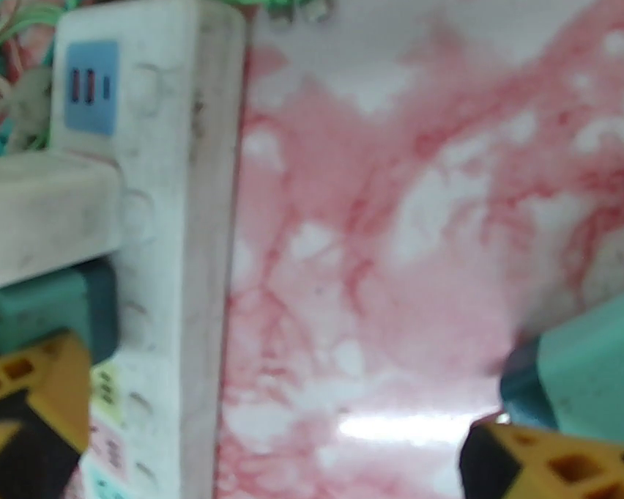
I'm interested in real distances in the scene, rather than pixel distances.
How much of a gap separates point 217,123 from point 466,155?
0.076 metres

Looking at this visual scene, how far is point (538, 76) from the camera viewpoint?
0.112 metres

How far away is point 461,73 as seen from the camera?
12.3 cm

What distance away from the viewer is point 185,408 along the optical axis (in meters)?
0.176

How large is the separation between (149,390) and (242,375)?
0.038 meters

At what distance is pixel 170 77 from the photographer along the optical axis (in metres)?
0.135

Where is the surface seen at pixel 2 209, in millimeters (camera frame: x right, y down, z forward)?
(-86, -11, 117)

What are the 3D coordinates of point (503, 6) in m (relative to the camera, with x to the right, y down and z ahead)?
(0.054, -0.064, 0.111)

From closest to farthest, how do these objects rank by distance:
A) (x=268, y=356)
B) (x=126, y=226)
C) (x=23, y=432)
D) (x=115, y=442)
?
(x=23, y=432), (x=126, y=226), (x=268, y=356), (x=115, y=442)

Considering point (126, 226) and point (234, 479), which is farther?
point (234, 479)

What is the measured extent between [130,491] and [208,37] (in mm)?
208

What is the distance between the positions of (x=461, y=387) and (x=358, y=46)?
0.109m

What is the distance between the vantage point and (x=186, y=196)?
0.481 ft

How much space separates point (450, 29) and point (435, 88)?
0.058 feet

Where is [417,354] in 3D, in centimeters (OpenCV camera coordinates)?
(3.4, 3.3, 15.0)

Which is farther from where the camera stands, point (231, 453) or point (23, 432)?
point (231, 453)

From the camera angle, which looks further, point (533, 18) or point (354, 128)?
point (354, 128)

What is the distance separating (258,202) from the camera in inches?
6.58

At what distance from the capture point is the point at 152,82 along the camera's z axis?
0.455ft

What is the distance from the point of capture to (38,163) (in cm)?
14.5

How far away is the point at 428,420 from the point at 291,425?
0.058 metres

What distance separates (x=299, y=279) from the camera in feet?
0.545

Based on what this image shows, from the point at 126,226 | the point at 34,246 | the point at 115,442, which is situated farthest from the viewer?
the point at 115,442
